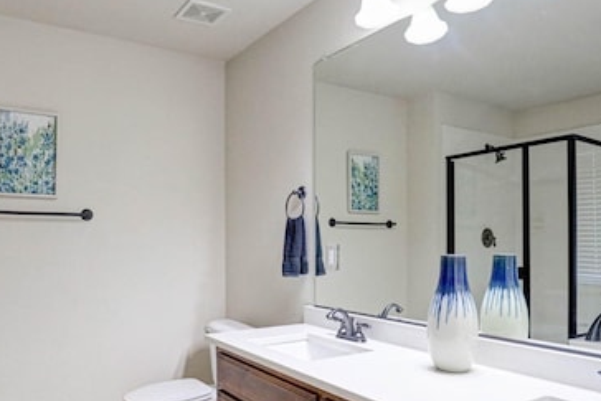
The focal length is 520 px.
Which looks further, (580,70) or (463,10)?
(463,10)

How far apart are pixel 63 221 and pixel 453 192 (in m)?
2.04

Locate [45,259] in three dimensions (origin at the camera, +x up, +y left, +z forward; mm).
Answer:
(-321, 1377, 2698)

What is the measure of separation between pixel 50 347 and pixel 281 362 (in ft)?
5.45

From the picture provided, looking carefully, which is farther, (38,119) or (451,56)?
(38,119)

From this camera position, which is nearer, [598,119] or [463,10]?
[598,119]

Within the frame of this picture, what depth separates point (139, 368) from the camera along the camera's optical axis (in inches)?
116

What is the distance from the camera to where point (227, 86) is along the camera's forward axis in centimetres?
338

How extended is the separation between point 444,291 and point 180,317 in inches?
77.2

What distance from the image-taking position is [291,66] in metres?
2.75

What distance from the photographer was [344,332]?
210cm

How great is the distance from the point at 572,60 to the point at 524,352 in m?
0.87

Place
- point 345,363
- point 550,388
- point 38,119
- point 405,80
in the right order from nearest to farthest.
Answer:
point 550,388
point 345,363
point 405,80
point 38,119

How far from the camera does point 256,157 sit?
3014mm

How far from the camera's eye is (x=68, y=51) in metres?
2.85

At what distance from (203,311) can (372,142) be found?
163cm

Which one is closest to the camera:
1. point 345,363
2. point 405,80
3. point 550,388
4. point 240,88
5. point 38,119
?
point 550,388

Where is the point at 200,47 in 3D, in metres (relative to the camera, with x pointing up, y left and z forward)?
(0.92, 0.61, 3.15)

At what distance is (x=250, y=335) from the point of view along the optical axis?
7.18 ft

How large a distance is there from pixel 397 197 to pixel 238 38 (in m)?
1.51

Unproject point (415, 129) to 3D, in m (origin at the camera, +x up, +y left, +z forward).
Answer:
(0.27, -0.43, 2.03)

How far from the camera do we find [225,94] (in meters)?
3.39

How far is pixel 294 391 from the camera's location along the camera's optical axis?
63.4 inches
